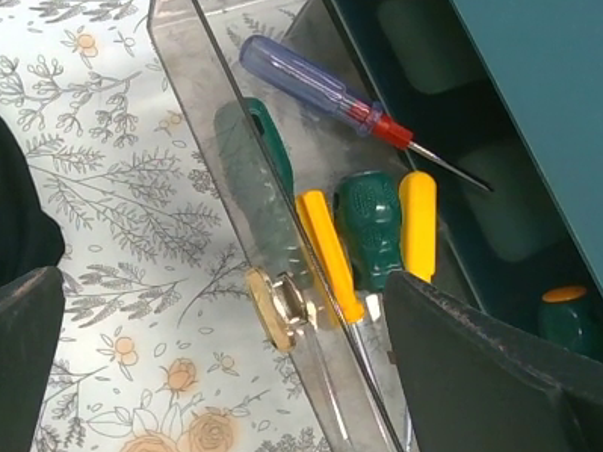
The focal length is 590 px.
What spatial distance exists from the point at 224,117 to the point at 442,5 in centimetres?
19.3

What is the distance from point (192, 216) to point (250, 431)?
0.450 ft

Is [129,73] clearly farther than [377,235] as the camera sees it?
Yes

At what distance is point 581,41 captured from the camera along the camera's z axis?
0.308 meters

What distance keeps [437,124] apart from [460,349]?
0.872ft

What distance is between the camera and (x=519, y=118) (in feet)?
0.920

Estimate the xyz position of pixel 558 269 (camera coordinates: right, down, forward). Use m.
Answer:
(0.144, 0.025, 0.354)

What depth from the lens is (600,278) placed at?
0.904 feet

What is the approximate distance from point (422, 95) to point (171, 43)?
0.153 metres

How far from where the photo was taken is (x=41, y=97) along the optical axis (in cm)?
36.1

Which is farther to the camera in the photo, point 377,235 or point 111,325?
point 111,325

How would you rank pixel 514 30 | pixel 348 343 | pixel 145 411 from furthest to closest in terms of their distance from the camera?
pixel 145 411 > pixel 514 30 > pixel 348 343

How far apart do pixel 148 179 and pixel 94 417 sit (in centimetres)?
14.9

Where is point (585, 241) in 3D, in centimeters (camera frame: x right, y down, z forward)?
(12.5, 0.7, 27.8)

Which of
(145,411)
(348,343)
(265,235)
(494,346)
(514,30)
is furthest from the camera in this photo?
(145,411)

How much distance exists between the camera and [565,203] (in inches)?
10.98

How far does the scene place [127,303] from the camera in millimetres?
350

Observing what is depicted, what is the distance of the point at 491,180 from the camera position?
0.359 metres

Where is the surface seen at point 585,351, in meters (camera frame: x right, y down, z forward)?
(0.143, 0.063, 0.319)

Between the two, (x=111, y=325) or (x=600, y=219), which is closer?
(x=600, y=219)

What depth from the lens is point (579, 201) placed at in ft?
0.926

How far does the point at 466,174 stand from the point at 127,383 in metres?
0.229

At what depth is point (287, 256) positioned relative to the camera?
0.824 ft
